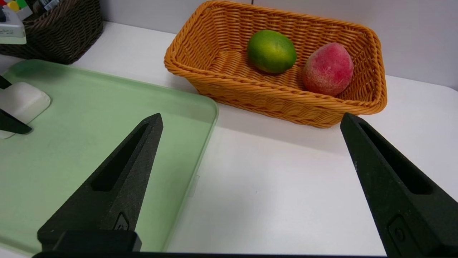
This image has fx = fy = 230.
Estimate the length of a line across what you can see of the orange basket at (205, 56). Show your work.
Actual size ≈ 29.1 cm
Edge pixels: (170, 45), (385, 83)
Size in the image = √((385 − 170)² + (83 − 45)²) = 218 px
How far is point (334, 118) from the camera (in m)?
0.319
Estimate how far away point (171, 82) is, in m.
0.408
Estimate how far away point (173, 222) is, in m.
0.271
